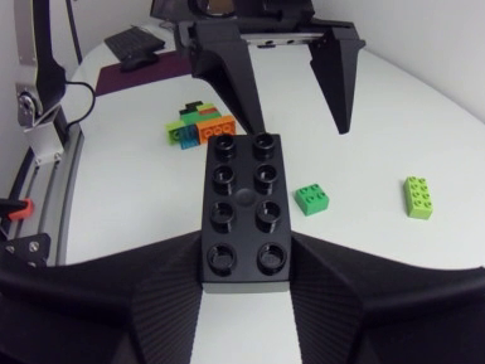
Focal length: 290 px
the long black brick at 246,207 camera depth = 104 millimetres
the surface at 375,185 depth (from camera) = 381 millimetres
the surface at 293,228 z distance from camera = 335 millimetres
